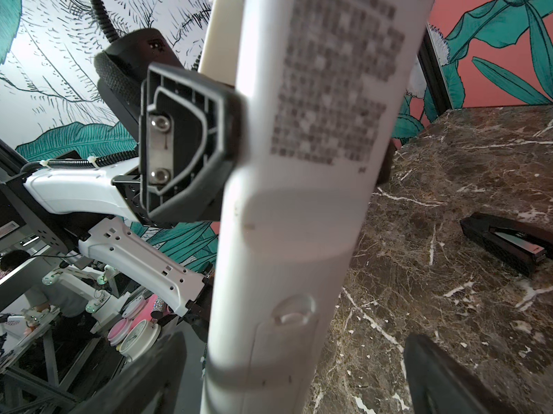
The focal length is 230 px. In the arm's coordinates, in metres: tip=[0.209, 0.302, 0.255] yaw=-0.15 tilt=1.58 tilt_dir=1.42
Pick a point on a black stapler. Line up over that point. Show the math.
Black stapler: pixel (517, 242)
Going straight down, the gripper lands at: (290, 347)
Gap right in the picture ≈ 0.203 m
Gap up in the picture ≈ 0.182 m
Picture right, in the arm's axes = (cos(yaw), sin(yaw)) = (cos(-0.15), sin(-0.15)) = (0.989, -0.149)
Picture up, in the arm's axes = (-sin(yaw), cos(yaw)) = (0.149, 0.989)
Move = gap right × picture right + gap up × picture up = 0.203 × (0.989, -0.149) + 0.182 × (0.149, 0.989) = (0.228, 0.150) m
Goal = tip + move = (0.209, 0.302) + (0.228, 0.150) = (0.437, 0.452) m
Length of the move = √(0.228² + 0.150²) = 0.273 m
Already lined up (within 0.02 m)? 0.273 ≥ 0.02, so no
